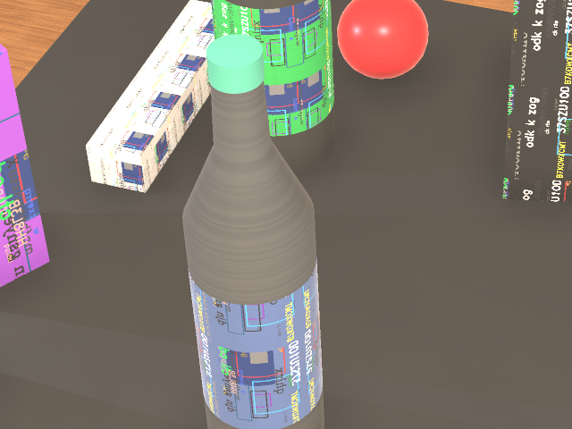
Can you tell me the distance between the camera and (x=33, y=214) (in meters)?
1.125

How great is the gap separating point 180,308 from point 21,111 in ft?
0.903

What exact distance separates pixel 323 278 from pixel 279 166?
26.8 centimetres

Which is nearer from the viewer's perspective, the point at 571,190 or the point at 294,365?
the point at 294,365

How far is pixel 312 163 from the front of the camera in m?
1.222

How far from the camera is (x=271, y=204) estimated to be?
0.874 metres

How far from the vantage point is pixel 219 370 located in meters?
0.952

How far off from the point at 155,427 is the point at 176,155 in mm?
281

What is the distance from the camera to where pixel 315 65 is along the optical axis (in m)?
1.166

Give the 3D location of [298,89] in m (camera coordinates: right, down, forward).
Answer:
(0.010, -0.092, 1.170)

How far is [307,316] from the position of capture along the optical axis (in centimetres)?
93.4

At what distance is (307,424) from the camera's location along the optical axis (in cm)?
99.2

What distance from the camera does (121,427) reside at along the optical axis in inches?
40.85

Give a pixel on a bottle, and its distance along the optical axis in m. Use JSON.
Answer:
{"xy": [252, 261], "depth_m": 0.882}

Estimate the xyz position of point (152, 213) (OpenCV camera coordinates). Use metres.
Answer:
(-0.101, -0.001, 1.196)

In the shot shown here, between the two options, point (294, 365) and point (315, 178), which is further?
point (315, 178)

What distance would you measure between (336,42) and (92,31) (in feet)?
0.702

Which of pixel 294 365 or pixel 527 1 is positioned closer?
pixel 294 365
